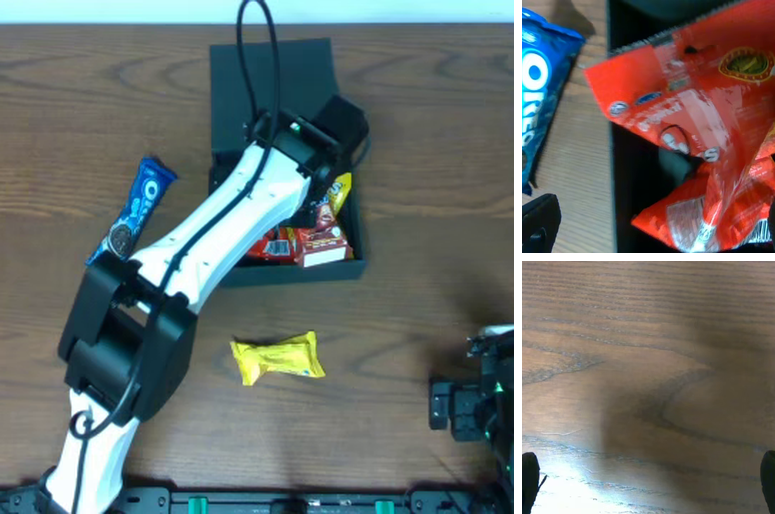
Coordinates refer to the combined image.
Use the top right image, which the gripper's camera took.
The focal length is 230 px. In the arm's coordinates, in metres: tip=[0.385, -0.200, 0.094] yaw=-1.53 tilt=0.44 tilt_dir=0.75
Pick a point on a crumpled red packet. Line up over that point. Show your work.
Crumpled red packet: at (709, 120)
Spot straight below the gripper: (696, 152)
Error right in the picture ≈ 0.017 m
Error up in the picture ≈ 0.035 m
Picture right, in the arm's axes = (cos(yaw), sin(yaw)) = (cos(-1.53), sin(-1.53)) = (0.041, -0.999)
Picture up, in the arm's axes = (-sin(yaw), cos(yaw)) = (0.999, 0.041)
Move = error right × picture right + error up × picture up = 0.017 × (0.041, -0.999) + 0.035 × (0.999, 0.041) = (0.036, -0.016) m
Goal = tip + move = (0.385, -0.200) + (0.036, -0.016) = (0.421, -0.216) m
Length of the move = √(0.036² + (-0.016)²) = 0.039 m
Already lined up (within 0.02 m)? 0.039 ≥ 0.02, so no
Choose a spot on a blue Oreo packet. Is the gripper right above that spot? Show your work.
Blue Oreo packet: at (524, 98)
Spot straight below the gripper: (696, 152)
Error right in the picture ≈ -0.141 m
Error up in the picture ≈ 0.044 m
Picture right, in the arm's axes = (cos(yaw), sin(yaw)) = (cos(-1.53), sin(-1.53)) = (0.041, -0.999)
Picture up, in the arm's axes = (-sin(yaw), cos(yaw)) = (0.999, 0.041)
Move = error right × picture right + error up × picture up = -0.141 × (0.041, -0.999) + 0.044 × (0.999, 0.041) = (0.038, 0.143) m
Goal = tip + move = (0.385, -0.200) + (0.038, 0.143) = (0.423, -0.057) m
Length of the move = √(0.038² + 0.143²) = 0.148 m
Lined up (within 0.02 m)? 0.148 ≥ 0.02, so no
